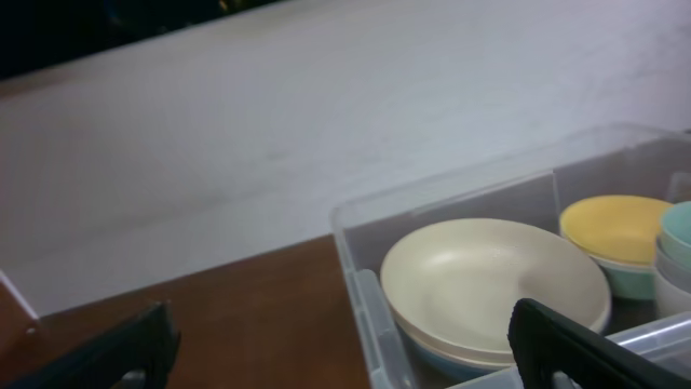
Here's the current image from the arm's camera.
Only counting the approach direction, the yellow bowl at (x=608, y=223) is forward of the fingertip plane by 11.1 inches.
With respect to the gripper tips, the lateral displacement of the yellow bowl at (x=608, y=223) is 12.1 inches to the right.
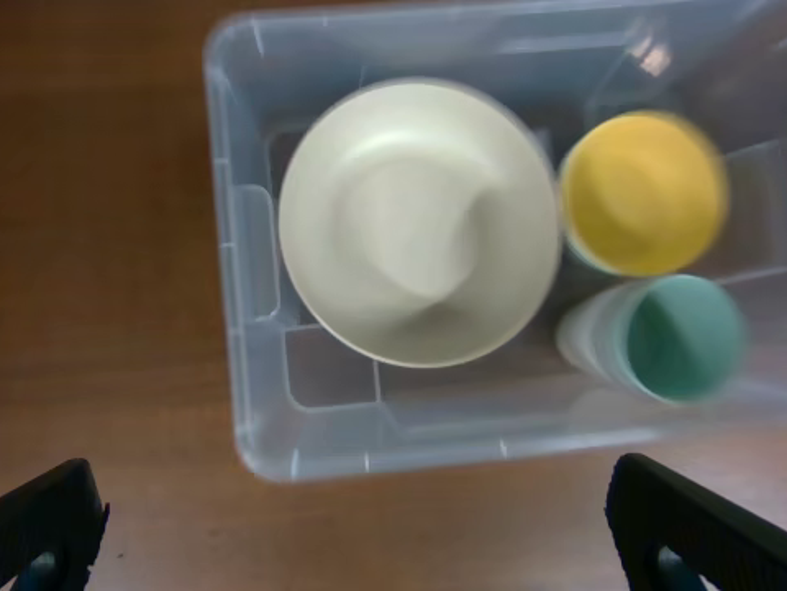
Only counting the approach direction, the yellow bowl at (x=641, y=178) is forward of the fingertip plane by 14.1 inches.
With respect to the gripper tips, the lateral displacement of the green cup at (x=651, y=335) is 8.6 inches to the right.
